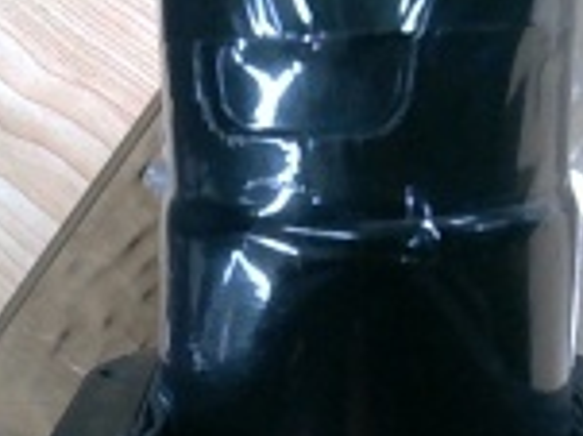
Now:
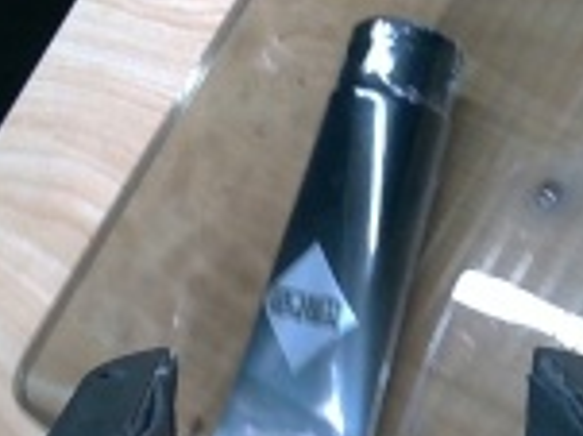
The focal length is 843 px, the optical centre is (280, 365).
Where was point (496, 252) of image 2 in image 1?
hidden
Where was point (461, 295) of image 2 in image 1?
hidden
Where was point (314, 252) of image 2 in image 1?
hidden
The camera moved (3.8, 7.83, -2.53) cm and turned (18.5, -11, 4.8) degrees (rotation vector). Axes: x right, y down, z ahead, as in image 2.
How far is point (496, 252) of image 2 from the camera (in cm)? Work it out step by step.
In image 1: hidden, so can't triangulate
Depth by eye ≈ 25.0 cm
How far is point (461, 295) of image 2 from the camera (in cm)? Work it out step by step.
In image 1: hidden, so can't triangulate
Depth by eye ≈ 25.3 cm
